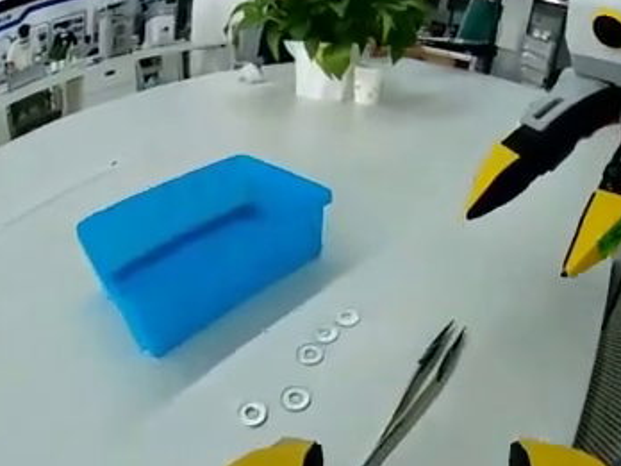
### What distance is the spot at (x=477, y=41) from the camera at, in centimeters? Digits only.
155

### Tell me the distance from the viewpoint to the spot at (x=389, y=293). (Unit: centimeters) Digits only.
26

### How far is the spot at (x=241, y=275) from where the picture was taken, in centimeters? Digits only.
24

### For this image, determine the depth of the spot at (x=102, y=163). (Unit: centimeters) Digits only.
50

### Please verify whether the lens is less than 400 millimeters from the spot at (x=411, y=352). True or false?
True

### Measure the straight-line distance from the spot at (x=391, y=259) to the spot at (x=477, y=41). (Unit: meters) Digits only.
1.74

